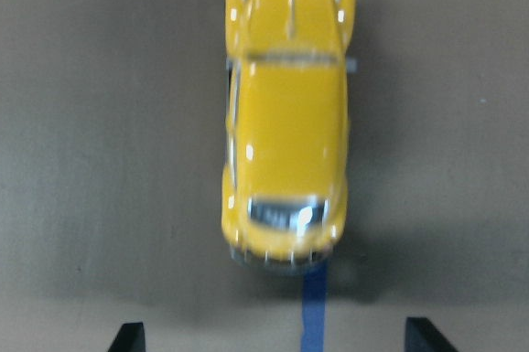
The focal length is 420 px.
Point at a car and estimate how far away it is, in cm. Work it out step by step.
Pixel: (287, 134)
Edges: (226, 114), (348, 116)
Span in the image = √((348 - 226)² + (116 - 114)²) = 122 px
Actual span ≈ 4.4 cm
Depth = focal length · actual span / span in the image = 420 · 4.4 / 122 = 15.1 cm
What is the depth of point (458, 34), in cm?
17.8
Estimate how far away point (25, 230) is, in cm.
18.7
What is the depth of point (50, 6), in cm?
18.1
